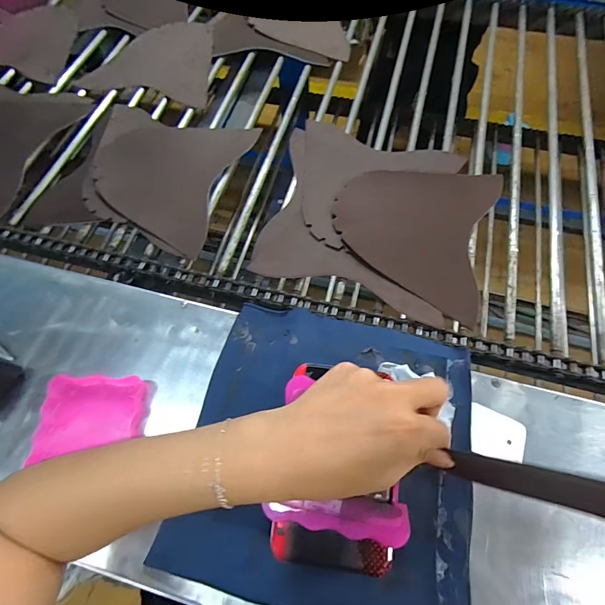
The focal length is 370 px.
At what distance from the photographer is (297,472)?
0.675ft

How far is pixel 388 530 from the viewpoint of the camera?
0.867 feet

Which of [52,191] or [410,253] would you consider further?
[52,191]

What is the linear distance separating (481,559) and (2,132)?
93.4 centimetres

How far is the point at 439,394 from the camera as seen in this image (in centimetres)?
23.6

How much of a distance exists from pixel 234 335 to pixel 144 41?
2.287 ft

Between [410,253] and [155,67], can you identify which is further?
[155,67]

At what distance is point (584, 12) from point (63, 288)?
3.734 feet

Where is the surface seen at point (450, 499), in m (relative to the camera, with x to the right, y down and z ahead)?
(0.153, 0.204, 0.380)

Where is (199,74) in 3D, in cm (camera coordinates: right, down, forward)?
(-19.5, -43.0, 69.2)

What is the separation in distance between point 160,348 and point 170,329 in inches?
1.06

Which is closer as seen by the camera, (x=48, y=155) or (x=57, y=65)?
(x=48, y=155)

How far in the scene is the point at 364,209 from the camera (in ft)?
1.826

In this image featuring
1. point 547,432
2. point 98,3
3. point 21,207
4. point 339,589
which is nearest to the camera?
point 339,589

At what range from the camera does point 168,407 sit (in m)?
0.431

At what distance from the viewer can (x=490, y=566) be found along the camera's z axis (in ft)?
1.183

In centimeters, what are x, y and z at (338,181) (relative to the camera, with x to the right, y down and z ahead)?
(5.7, -19.0, 57.7)

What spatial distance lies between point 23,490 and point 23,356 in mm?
274

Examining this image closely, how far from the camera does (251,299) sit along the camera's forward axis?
0.506m

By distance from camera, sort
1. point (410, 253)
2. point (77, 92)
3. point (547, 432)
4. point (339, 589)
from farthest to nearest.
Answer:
1. point (77, 92)
2. point (410, 253)
3. point (547, 432)
4. point (339, 589)

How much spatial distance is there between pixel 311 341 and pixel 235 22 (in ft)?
2.354

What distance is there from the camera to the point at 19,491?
24.1 cm

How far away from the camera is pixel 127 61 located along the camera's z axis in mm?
739
